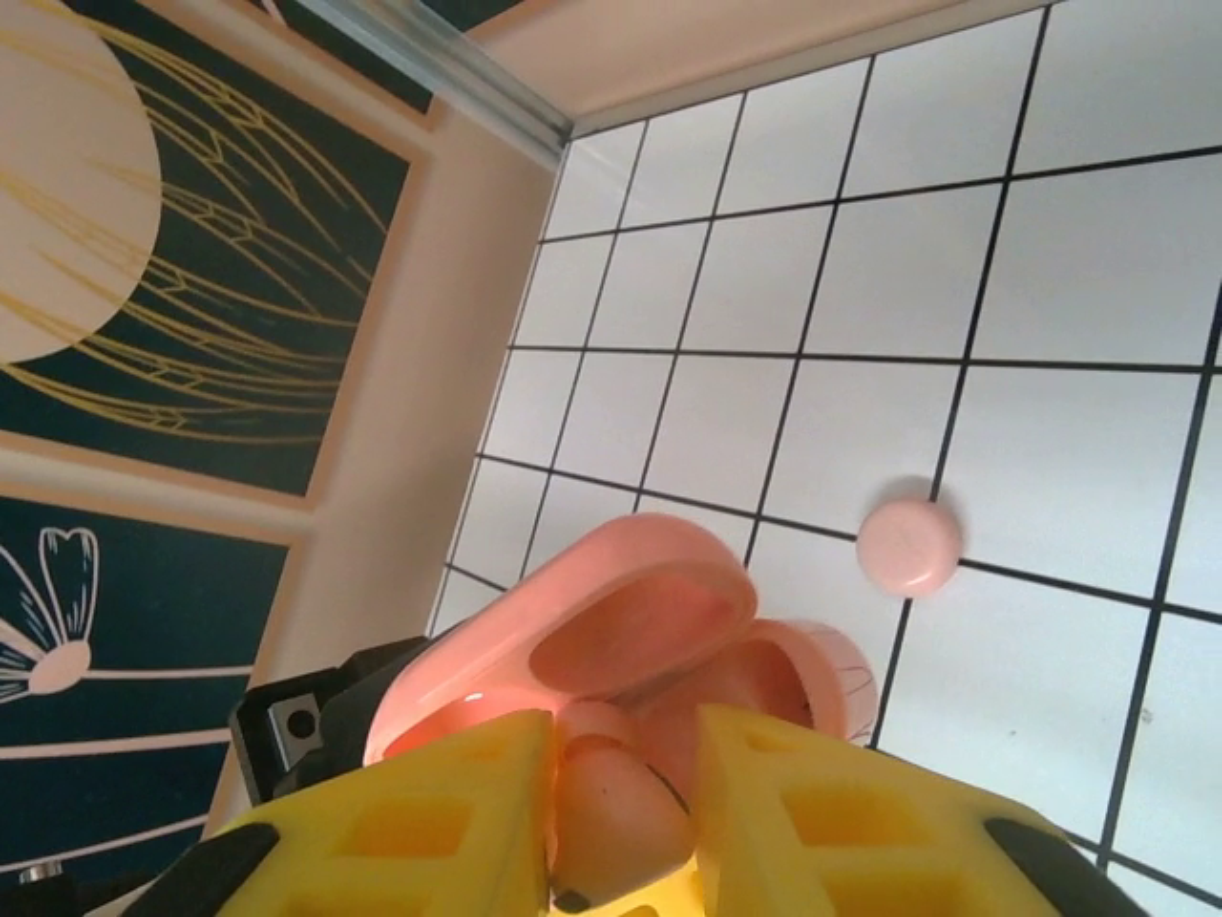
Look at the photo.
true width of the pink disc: 4.7 cm
